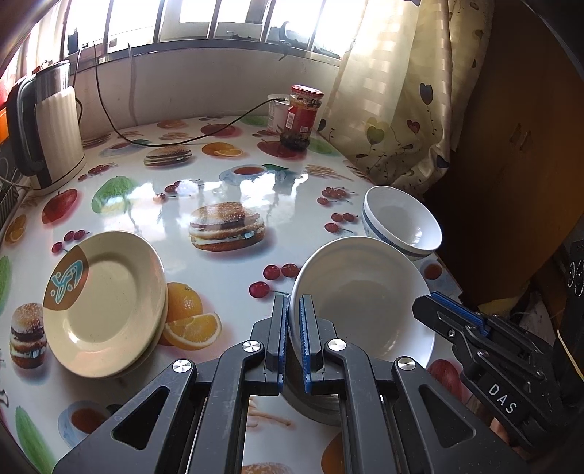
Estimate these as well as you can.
<question>camera to the spot at pixel (145, 290) distance pls
[metres] Leave out the unit.</question>
<answer>0.159</answer>
<question>Out of the white plate seen at (361, 298) and the spot at pixel (321, 191), which is closer in?</question>
<answer>white plate seen at (361, 298)</answer>
<question>How far from the spot at pixel (145, 290) is the white plate seen at (361, 298)? [metres] Leave out the unit.</question>
<answer>0.176</answer>
<question>Assess if the spot at pixel (466, 182) is at a larger distance from the camera than the spot at pixel (445, 168). Answer yes or no.</question>
<answer>yes</answer>
<question>Tell me by how much the spot at pixel (125, 140) is farther from the camera than the spot at pixel (256, 357). [metres] Leave out the unit.</question>
<answer>0.295</answer>
<question>How far is the spot at pixel (321, 191) away from the spot at pixel (311, 217)? [metres] Leave out the unit.</question>
<answer>0.073</answer>
<question>Tell me if the spot at pixel (311, 217) is beyond 0.2 metres from the camera. Answer yes or no.</question>
<answer>yes</answer>
